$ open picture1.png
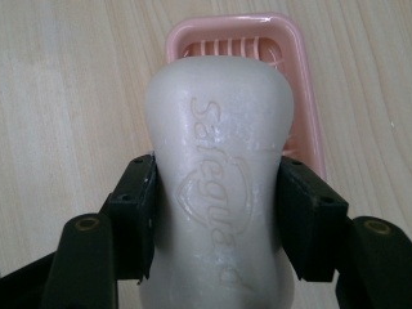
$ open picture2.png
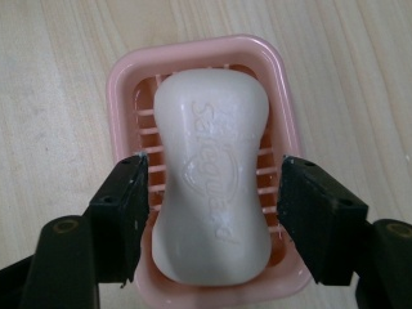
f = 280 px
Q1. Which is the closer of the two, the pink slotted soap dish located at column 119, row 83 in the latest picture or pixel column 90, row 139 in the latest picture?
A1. The closer one is the pink slotted soap dish located at column 119, row 83 in the latest picture.

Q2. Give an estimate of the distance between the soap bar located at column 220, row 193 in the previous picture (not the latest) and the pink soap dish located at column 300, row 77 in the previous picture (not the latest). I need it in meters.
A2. That's roughly 0.125 m.

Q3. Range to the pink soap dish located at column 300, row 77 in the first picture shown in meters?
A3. Around 0.169 m.

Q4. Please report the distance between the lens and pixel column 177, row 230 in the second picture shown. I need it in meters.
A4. Its depth is about 0.095 m.

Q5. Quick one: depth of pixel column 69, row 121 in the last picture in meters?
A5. The depth is 0.154 m.

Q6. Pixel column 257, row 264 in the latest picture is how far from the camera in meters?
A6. 0.110 m, roughly.

